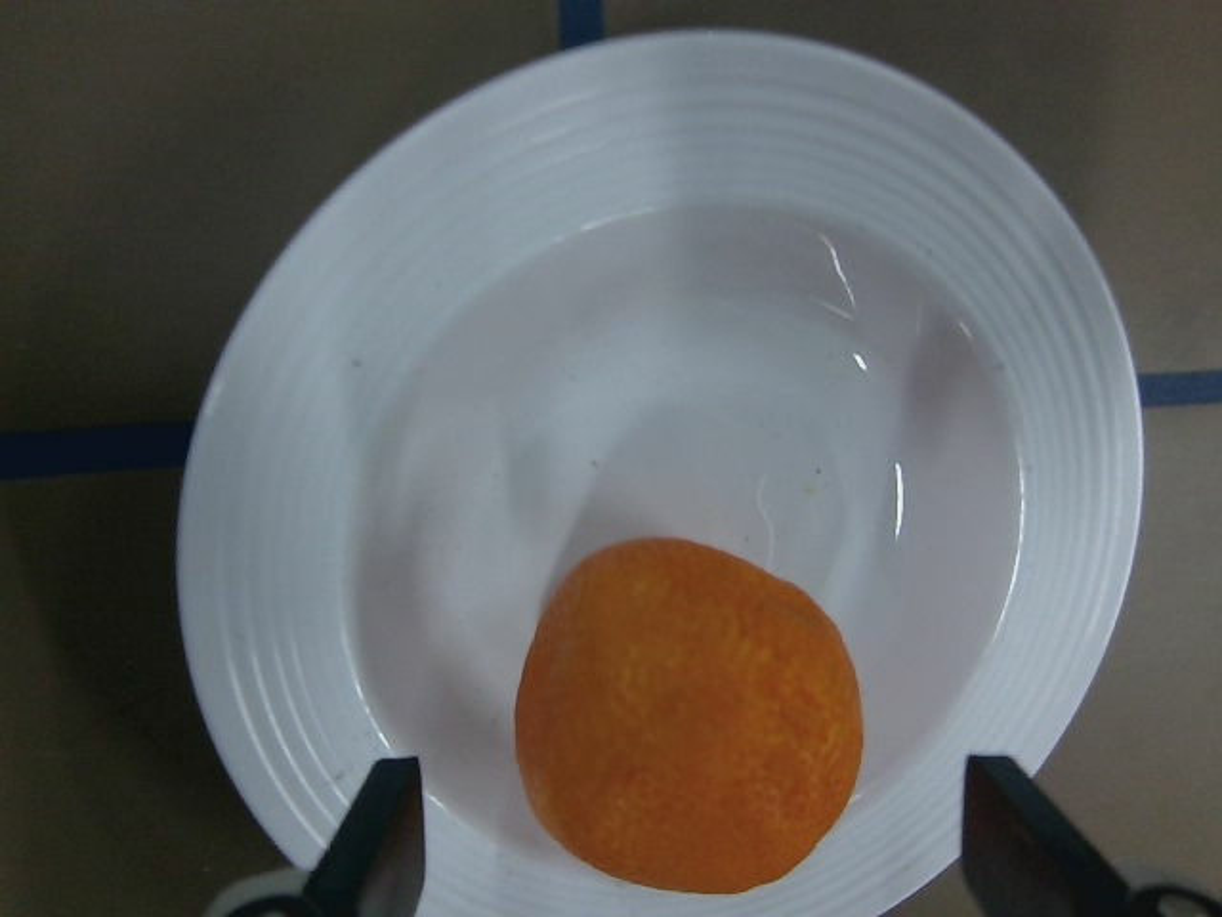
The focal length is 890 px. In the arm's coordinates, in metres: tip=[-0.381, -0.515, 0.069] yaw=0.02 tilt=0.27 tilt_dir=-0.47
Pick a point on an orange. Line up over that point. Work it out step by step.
Orange: pixel (690, 725)
Going straight down, the gripper lands at: (667, 748)
Offset right in the picture ≈ 0.005 m
Offset up in the picture ≈ 0.004 m
Picture right, in the arm's axes = (cos(yaw), sin(yaw)) = (cos(0.02), sin(0.02)) = (1.000, 0.020)
Picture up, in the arm's axes = (-sin(yaw), cos(yaw)) = (-0.020, 1.000)
Move = offset right × picture right + offset up × picture up = 0.005 × (1.000, 0.020) + 0.004 × (-0.020, 1.000) = (0.005, 0.004) m
Goal = tip + move = (-0.381, -0.515) + (0.005, 0.004) = (-0.376, -0.511) m
Length of the move = √(0.005² + 0.004²) = 0.006 m
Already lined up (within 0.02 m)? 0.006 < 0.02, so yes
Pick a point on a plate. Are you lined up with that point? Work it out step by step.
Plate: pixel (728, 291)
Going straight down, the gripper lands at: (667, 748)
Offset right in the picture ≈ 0.029 m
Offset up in the picture ≈ 0.083 m
Picture right, in the arm's axes = (cos(yaw), sin(yaw)) = (cos(0.02), sin(0.02)) = (1.000, 0.020)
Picture up, in the arm's axes = (-sin(yaw), cos(yaw)) = (-0.020, 1.000)
Move = offset right × picture right + offset up × picture up = 0.029 × (1.000, 0.020) + 0.083 × (-0.020, 1.000) = (0.027, 0.084) m
Goal = tip + move = (-0.381, -0.515) + (0.027, 0.084) = (-0.354, -0.431) m
Length of the move = √(0.027² + 0.084²) = 0.088 m
Lined up (within 0.02 m)? 0.088 ≥ 0.02, so no
